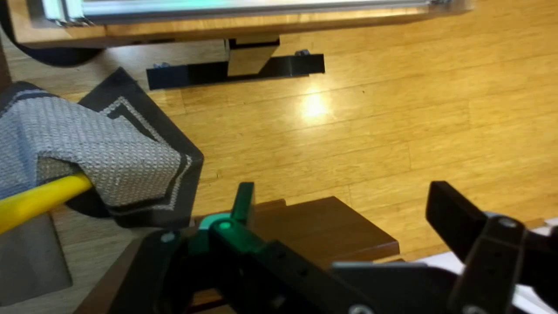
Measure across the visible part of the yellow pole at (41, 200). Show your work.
True size ~ 6.2 cm
Endpoints: (35, 187), (47, 211)
Size in pixels = sqrt((47 - 35)**2 + (211 - 187)**2) = 27 px
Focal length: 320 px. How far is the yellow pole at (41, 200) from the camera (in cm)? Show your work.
Distance = focal length * true size / size in pixels = 320 * 6.2 / 27 = 73.5 cm
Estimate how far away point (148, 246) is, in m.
0.107
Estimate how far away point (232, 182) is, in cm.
132.0
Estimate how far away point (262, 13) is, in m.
0.410
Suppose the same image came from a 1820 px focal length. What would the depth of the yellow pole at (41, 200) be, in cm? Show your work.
Distance = focal length * true size / size in pixels = 1820 * 6.2 / 27 = 417.9 cm
